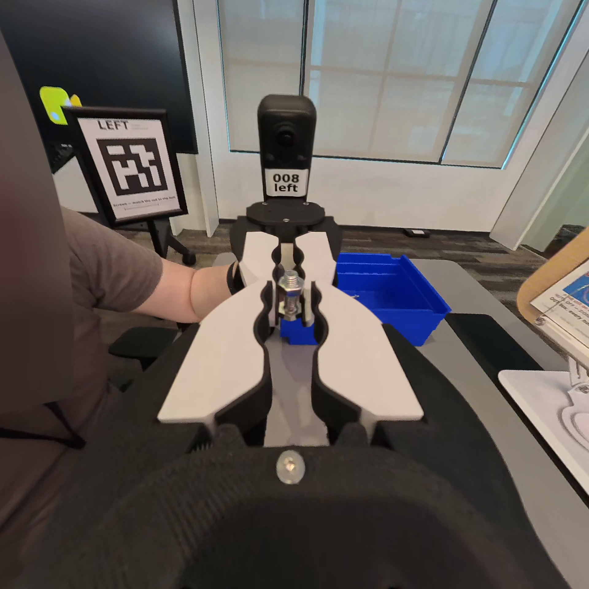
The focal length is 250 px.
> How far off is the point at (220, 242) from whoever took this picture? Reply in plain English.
It's 2.531 metres away.
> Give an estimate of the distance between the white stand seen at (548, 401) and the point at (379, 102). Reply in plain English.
About 2.870 metres apart.
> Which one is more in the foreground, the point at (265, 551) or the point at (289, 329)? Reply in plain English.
The closer one is the point at (265, 551).
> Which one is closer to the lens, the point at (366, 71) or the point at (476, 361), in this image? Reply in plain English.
The point at (476, 361) is nearer.
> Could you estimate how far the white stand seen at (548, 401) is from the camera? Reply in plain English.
The depth is 0.401 metres.
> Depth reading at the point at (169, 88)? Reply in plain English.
The camera is 1.095 metres from the point at (169, 88).
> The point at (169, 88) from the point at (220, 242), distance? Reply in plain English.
Roughly 1.498 metres in a straight line.
